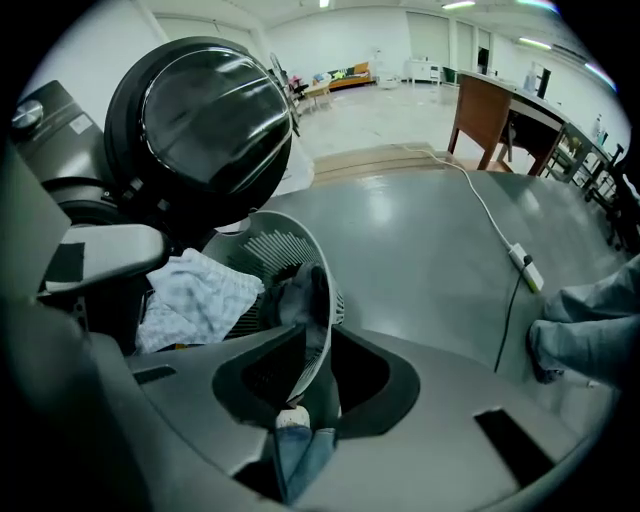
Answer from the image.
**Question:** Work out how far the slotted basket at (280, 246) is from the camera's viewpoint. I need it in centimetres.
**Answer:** 39.5

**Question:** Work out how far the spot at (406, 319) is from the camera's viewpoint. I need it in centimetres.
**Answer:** 34.9

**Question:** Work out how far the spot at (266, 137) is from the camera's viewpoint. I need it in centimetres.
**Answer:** 30.0

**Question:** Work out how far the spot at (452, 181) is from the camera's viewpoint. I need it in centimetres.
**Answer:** 51.2

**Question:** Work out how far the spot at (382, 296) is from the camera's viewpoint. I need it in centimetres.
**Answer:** 39.6

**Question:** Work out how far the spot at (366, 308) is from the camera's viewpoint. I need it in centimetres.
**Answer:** 39.2

